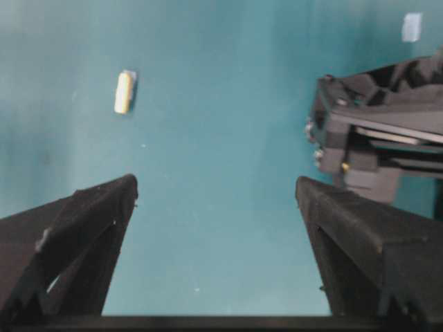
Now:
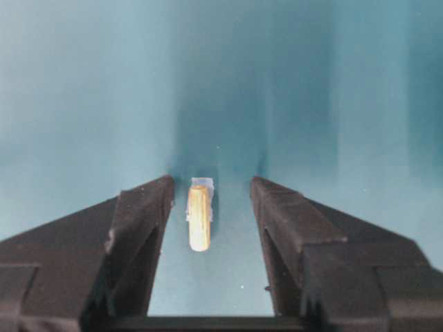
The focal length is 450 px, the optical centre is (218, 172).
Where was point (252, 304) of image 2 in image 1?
[149, 162]
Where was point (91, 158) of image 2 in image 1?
[64, 47]
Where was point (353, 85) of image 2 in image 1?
[228, 30]
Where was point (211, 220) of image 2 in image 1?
[131, 98]
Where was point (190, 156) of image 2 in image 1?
[125, 56]
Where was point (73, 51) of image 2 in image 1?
out of view
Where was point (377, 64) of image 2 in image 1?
[243, 20]
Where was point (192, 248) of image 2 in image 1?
[116, 112]
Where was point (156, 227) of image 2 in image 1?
on the gripper
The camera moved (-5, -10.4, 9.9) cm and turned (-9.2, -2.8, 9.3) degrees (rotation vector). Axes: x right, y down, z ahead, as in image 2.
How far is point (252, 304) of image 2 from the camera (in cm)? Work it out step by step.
Same point in image 1: (149, 162)
Lens distortion: small
Corrected for the turn = (149, 162) rotated by (9.2, 2.8, -9.3) degrees = (164, 99)
Parallax in y = 99 - 304 = -205 px
Pixels from centre = 99 - 172 = -73 px
Depth = (focal length · move down - pixels from centre · move ahead) / parallax = (450 · (-10.4) - (-73) · 9.9) / (-205) = (-4680 - (-722.7)) / (-205) = -3957.3 / (-205) = 19.3 cm
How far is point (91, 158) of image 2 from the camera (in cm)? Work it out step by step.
Same point in image 1: (64, 47)
Lens distortion: small
Corrected for the turn = (64, 47) rotated by (9.2, 2.8, -9.3) degrees = (56, -5)
Parallax in y = -5 - 158 = -163 px
Pixels from centre = -5 - 172 = -177 px
Depth = (focal length · move down - pixels from centre · move ahead) / parallax = (450 · (-10.4) - (-177) · 9.9) / (-163) = (-4680 - (-1752.3)) / (-163) = -2927.7 / (-163) = 18.0 cm
